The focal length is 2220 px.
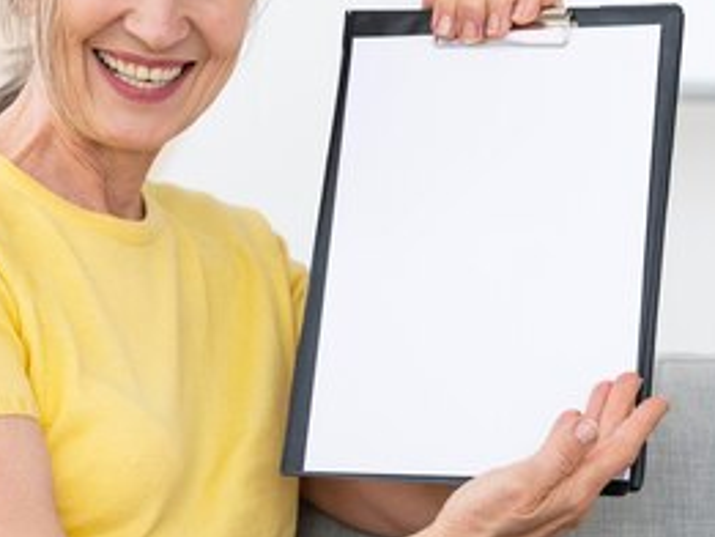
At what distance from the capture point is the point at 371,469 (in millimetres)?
1738

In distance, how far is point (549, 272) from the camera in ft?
5.71

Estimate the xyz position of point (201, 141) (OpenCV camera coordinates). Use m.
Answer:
(-0.25, -0.21, 3.58)

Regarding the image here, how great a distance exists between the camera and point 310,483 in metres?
1.94

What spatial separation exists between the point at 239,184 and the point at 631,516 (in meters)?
1.73

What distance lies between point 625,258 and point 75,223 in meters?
0.44

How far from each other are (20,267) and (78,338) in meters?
0.07

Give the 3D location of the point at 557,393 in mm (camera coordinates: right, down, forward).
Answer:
(153, 95, 1700)

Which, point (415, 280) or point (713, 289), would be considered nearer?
point (415, 280)

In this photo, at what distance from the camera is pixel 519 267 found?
69.2 inches

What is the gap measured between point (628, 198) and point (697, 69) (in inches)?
56.5

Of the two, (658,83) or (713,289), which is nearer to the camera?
(658,83)

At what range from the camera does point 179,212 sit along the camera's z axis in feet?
6.40

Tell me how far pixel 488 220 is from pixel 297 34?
182 cm

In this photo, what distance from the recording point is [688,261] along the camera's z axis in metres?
3.49

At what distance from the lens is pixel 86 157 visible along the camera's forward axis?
1828 mm

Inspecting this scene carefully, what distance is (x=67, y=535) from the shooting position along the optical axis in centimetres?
163

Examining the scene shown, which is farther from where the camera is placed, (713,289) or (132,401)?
(713,289)

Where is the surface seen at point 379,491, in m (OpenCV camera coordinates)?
(0.02, 0.19, 1.88)

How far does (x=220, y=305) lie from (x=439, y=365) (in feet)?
0.74

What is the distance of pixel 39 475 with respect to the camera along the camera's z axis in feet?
5.11
